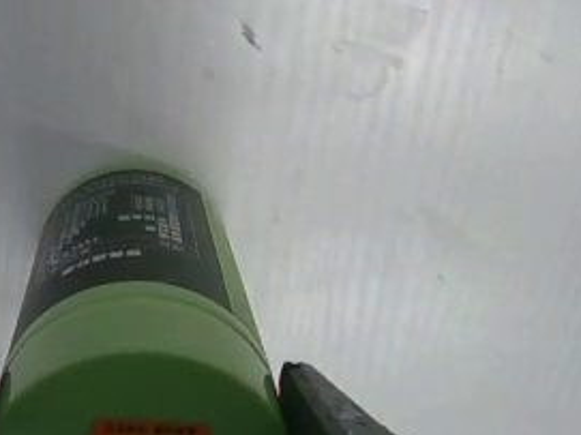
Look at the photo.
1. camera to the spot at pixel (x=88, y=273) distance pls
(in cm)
~14.7 centimeters
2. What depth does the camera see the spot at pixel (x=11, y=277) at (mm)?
~222 millimeters
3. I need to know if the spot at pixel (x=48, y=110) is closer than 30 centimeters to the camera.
yes
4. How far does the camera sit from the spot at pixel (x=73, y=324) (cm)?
~13.0 centimeters
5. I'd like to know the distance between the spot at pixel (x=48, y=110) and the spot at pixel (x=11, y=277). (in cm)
~4.8 centimeters
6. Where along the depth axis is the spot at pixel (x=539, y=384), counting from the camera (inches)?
~10.3 inches
